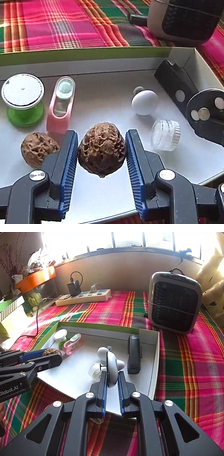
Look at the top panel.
Tell me the distance from the viewpoint to point (30, 200). In cm, please.
Answer: 6.7 centimeters
Okay, the walnut @ (102, 150) versus the white tray @ (100, 204): which one's closer to the camera?
Answer: The walnut
What is the distance between the walnut @ (102, 150) and the white tray @ (100, 204), measured point to point (cm)?
Answer: 6.3 centimeters
